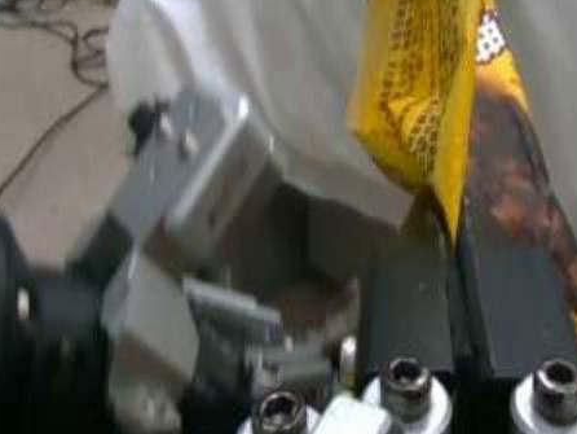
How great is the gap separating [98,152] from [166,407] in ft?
3.452

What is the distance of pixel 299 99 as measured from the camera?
23.20 inches

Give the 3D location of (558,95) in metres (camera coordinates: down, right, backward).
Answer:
(-0.059, 0.172, -0.377)

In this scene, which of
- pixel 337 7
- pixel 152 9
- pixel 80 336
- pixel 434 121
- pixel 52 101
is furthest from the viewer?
pixel 52 101

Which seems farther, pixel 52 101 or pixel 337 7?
pixel 52 101

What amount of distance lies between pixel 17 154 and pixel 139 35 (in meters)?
0.559

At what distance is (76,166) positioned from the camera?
1153 millimetres

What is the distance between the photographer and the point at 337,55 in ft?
1.768

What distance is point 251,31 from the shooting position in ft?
2.059

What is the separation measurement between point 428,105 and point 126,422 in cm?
10.7

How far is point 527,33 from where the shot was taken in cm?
39.0

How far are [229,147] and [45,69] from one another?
137.6cm

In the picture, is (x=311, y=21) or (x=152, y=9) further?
(x=152, y=9)

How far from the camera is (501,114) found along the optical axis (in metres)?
0.142

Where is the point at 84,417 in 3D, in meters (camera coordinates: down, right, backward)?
(0.040, -0.053, -0.178)

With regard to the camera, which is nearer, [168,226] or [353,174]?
[168,226]

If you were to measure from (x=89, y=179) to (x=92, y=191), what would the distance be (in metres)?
0.032

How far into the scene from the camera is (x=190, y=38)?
0.680 meters

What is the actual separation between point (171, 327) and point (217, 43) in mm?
503

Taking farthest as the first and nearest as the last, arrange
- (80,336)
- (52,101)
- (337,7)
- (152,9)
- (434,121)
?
(52,101), (152,9), (337,7), (80,336), (434,121)

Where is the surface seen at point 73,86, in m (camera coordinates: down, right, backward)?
(-0.206, -0.440, -1.385)

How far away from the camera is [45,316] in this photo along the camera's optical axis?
173mm

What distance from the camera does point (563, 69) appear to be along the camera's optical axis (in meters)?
0.373
